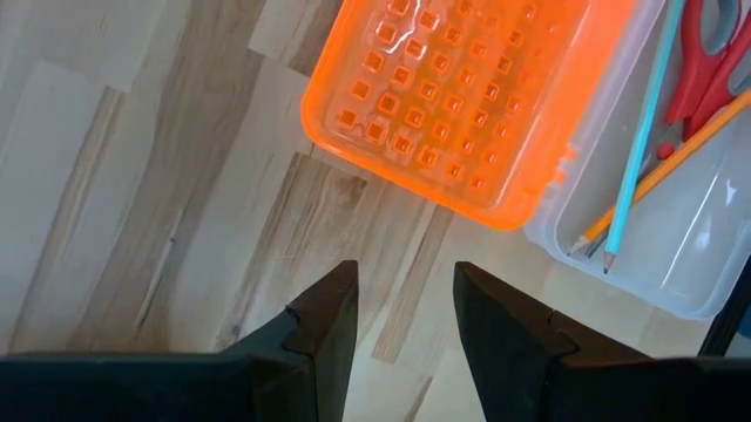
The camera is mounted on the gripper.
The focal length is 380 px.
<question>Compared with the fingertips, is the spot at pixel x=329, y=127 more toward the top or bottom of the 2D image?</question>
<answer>Top</answer>
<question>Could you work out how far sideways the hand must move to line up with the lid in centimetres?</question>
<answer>3.3cm to the right</answer>
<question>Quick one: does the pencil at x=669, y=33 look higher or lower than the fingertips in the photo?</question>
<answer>Higher</answer>
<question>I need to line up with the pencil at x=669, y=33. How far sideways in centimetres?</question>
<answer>16.1cm to the right</answer>
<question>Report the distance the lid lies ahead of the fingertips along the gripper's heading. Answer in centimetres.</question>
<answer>13.4cm</answer>
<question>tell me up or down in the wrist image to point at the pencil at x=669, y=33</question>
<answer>Up</answer>
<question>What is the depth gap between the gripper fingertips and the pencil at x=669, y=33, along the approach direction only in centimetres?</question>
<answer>15.0cm</answer>
